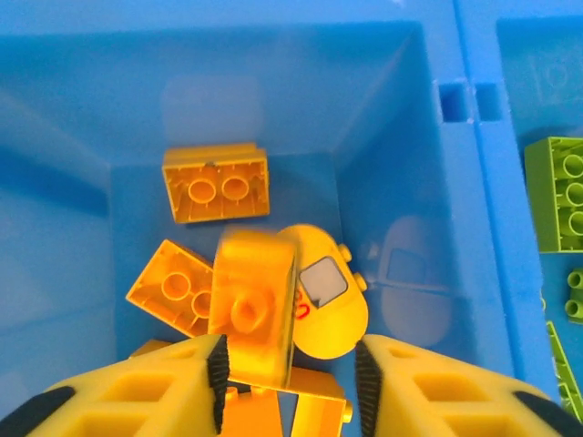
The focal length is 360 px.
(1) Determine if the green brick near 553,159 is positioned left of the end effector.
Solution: No
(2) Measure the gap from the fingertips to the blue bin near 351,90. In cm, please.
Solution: 9.2
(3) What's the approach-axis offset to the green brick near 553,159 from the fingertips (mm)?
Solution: 126
